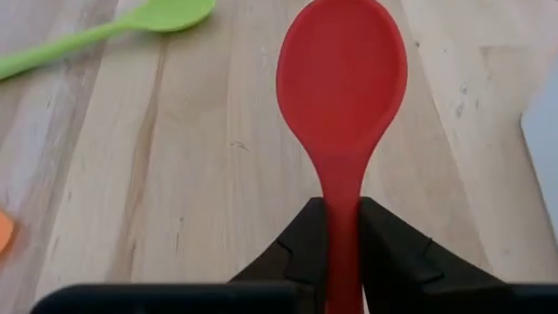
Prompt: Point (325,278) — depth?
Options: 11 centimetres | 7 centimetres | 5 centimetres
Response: 7 centimetres

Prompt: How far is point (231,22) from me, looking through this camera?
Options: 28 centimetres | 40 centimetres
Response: 28 centimetres

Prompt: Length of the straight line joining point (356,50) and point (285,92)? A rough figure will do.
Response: 3 centimetres

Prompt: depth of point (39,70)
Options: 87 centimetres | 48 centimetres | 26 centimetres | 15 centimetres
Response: 26 centimetres

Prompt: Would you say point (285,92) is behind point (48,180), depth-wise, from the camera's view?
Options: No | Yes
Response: No

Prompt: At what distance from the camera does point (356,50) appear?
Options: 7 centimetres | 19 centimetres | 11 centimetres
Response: 11 centimetres

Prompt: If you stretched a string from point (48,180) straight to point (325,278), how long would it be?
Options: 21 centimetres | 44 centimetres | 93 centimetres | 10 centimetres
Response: 21 centimetres

